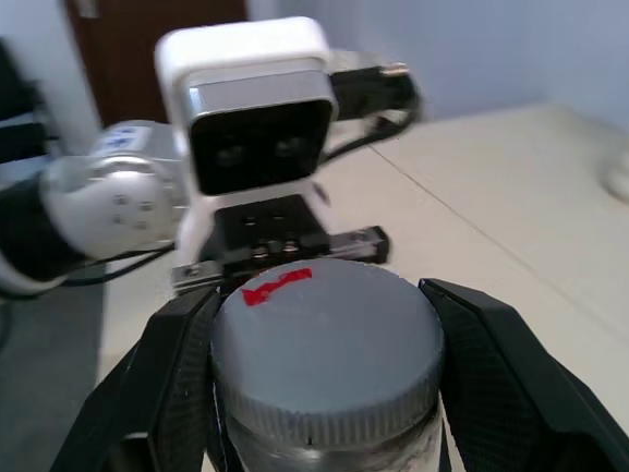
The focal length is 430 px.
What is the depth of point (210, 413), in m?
0.087
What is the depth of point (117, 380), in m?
0.067
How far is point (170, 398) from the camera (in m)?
0.063
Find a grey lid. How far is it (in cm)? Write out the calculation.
Pixel: (323, 347)
Edge pixels: (214, 352), (442, 352)
Size in pixels = 442 - 214 = 228 px
Actual size ≈ 4.3 cm
Depth = focal length * actual size / size in pixels = 430 * 4.3 / 228 = 8.1 cm
